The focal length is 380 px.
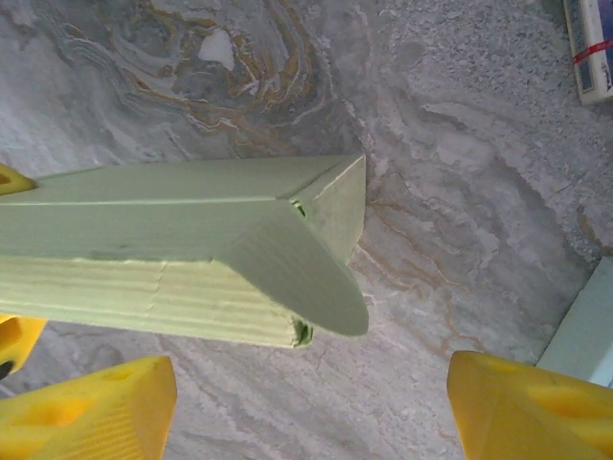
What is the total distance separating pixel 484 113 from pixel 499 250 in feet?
0.208

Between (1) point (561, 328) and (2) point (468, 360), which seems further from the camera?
(1) point (561, 328)

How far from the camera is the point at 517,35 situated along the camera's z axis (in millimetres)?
156

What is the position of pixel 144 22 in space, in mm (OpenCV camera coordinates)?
(-89, -114, 202)

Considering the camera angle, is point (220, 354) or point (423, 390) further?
point (220, 354)

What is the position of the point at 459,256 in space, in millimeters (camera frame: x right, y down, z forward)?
(73, 13, 180)

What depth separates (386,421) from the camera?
0.209m

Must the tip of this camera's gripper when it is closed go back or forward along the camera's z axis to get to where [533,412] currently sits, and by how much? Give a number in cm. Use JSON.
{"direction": "back", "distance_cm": 3.1}

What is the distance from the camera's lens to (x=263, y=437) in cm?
23.5

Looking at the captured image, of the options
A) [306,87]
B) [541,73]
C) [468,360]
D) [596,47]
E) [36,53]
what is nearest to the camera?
[468,360]

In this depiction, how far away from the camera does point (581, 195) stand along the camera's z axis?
6.34 inches

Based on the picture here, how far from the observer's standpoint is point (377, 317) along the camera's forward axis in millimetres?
198

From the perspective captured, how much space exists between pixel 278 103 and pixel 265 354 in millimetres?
142

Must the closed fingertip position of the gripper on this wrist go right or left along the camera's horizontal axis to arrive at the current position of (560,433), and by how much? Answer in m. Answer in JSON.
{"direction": "right", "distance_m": 0.038}

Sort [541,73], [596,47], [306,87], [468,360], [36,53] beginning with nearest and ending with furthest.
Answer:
1. [468,360]
2. [596,47]
3. [541,73]
4. [306,87]
5. [36,53]

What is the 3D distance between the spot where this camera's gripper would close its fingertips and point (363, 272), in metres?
0.107

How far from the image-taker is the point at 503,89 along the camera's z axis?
0.530 ft

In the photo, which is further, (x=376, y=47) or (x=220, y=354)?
(x=220, y=354)

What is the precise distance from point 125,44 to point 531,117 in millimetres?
212

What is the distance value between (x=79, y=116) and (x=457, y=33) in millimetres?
216

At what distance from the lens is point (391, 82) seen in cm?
17.4

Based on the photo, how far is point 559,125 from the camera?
0.158 m

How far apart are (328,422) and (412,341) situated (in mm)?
74

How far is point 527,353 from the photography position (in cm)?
18.0

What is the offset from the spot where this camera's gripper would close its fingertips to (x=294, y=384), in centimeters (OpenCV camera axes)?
(-0.9, 5.6, 12.8)

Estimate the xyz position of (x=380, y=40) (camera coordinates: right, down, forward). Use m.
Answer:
(0.034, -0.087, 0.171)

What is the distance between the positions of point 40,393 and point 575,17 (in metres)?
0.204
